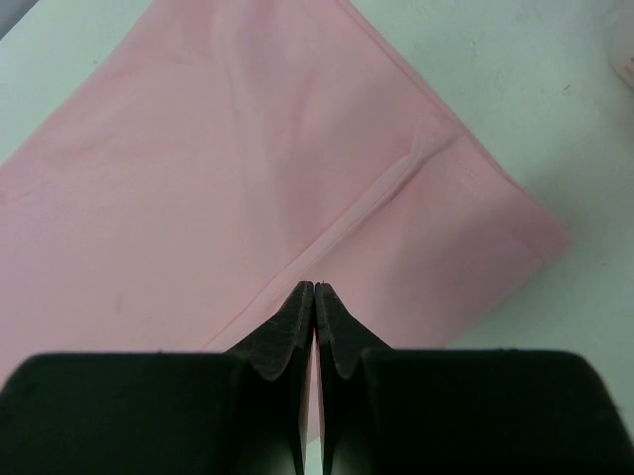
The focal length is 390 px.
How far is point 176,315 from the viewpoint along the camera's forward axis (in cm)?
30.2

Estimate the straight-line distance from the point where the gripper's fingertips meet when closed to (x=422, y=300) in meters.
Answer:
0.13

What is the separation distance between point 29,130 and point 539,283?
0.43 m

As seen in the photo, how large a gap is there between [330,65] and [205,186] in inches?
5.06

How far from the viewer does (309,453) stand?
0.883 ft

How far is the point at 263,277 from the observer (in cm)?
28.5

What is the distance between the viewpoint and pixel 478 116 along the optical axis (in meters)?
0.25

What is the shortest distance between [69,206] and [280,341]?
0.32 metres

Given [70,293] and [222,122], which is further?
[70,293]

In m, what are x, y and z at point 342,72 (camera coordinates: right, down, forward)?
(0.019, -0.116, 0.275)

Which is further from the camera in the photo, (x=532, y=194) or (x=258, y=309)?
(x=258, y=309)

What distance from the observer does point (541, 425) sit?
0.096ft

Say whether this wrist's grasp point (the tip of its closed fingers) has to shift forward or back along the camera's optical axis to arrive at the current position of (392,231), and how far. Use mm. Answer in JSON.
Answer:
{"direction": "forward", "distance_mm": 113}

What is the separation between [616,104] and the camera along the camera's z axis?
230mm

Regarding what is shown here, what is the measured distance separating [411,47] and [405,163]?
0.264 feet

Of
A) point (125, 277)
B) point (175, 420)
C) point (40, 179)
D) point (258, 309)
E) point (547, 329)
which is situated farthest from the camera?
point (40, 179)

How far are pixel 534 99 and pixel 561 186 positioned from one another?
0.06 metres

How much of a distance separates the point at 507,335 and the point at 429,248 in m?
0.07

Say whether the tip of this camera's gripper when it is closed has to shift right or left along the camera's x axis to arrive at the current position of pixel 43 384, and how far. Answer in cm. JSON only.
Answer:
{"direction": "left", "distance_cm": 2.0}

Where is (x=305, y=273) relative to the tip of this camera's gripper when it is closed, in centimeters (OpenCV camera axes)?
(-0.4, 0.8, 12.7)

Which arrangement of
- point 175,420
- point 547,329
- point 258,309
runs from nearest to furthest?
point 175,420 < point 547,329 < point 258,309

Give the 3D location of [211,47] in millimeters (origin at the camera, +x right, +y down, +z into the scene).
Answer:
(-81, -148, 303)

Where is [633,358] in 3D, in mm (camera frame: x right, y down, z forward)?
(185, 71, 224)

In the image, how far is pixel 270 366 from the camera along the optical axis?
7.0cm

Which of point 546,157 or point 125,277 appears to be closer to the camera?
point 546,157

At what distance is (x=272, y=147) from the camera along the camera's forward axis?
0.29 meters

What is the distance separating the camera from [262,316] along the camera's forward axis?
11.16 inches
